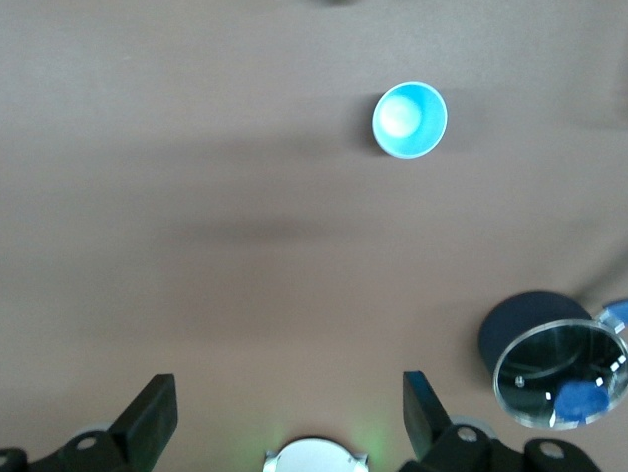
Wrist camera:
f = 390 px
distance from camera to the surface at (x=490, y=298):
55.2 cm.
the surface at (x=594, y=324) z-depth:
47.1 cm.
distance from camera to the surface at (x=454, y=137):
48.0 cm.
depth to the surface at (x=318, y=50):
45.8 cm.
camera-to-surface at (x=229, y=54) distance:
46.6 cm.
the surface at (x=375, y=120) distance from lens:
45.9 cm.
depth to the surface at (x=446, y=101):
46.7 cm.
